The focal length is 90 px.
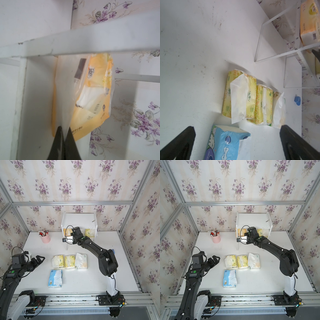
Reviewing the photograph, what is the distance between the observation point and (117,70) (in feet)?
1.217

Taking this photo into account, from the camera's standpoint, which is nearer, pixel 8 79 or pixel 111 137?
pixel 8 79

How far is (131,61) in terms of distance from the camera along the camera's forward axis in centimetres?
35.2

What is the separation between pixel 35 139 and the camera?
0.276 feet

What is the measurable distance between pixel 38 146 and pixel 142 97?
13.44 inches

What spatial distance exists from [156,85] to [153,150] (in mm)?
183

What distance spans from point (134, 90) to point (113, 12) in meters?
0.276

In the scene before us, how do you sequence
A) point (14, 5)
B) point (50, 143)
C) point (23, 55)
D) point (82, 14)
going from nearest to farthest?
1. point (23, 55)
2. point (50, 143)
3. point (14, 5)
4. point (82, 14)

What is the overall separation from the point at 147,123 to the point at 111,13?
1.221ft

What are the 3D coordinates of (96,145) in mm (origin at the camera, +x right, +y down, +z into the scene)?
(63, 256, 403)

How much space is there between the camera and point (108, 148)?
385 mm

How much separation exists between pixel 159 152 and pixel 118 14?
0.430 meters

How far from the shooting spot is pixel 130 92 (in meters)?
0.351

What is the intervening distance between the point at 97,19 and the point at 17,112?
43.5 centimetres

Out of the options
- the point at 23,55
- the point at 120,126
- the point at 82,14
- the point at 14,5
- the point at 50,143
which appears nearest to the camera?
the point at 23,55

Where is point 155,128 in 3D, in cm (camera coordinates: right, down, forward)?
(21.8, 13.4, 32.2)

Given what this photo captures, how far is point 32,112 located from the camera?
7.8cm

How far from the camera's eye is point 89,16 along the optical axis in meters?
0.409

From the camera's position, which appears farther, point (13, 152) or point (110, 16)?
point (110, 16)

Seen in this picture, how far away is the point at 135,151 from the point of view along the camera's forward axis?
1.124 ft

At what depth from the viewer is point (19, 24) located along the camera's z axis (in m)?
0.198

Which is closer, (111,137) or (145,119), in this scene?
(145,119)

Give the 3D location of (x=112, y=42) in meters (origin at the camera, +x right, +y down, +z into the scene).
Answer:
(0.012, -0.014, 0.039)
